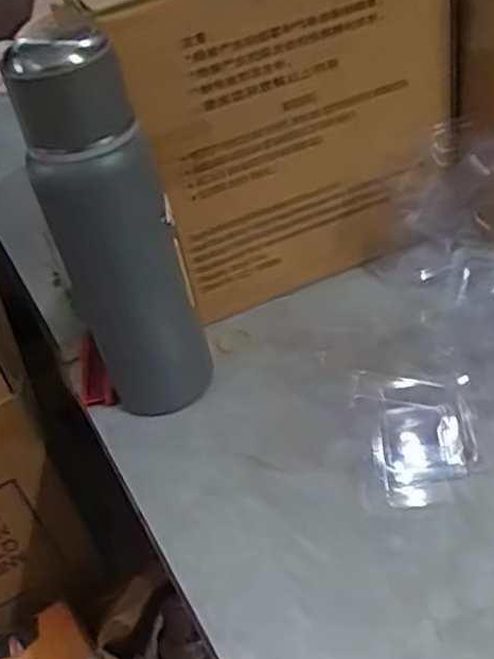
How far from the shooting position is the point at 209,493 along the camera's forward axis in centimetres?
51.6

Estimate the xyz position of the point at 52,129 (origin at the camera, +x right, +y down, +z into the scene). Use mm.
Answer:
(-114, -117, 448)

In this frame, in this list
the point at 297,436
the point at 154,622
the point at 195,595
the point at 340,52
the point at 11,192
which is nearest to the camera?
the point at 195,595

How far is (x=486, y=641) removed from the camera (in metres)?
0.40

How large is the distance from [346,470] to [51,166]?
27.7 cm

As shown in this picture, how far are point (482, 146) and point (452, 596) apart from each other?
38.2 centimetres

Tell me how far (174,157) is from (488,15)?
0.914 ft

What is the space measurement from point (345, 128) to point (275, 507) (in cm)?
32.5

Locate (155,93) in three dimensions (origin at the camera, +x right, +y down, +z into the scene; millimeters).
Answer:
(-65, -166, 539)

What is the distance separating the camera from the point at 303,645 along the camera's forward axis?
413 mm

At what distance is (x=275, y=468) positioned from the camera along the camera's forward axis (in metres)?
0.52

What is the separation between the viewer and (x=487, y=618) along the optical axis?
0.41 metres

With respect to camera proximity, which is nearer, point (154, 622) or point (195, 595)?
point (195, 595)

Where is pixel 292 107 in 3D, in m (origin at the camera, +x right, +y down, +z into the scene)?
(0.037, -0.176, 0.601)

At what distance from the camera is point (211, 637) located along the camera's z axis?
419 mm

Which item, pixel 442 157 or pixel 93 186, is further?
pixel 442 157

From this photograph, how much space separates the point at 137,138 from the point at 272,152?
171 mm

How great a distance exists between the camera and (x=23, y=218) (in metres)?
1.05

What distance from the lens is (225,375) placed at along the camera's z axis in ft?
2.00

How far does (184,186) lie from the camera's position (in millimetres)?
595

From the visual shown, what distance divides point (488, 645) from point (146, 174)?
0.35m

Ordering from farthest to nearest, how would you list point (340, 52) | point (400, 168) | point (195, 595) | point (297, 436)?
point (400, 168) → point (340, 52) → point (297, 436) → point (195, 595)

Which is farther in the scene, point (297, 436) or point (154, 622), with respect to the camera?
point (154, 622)
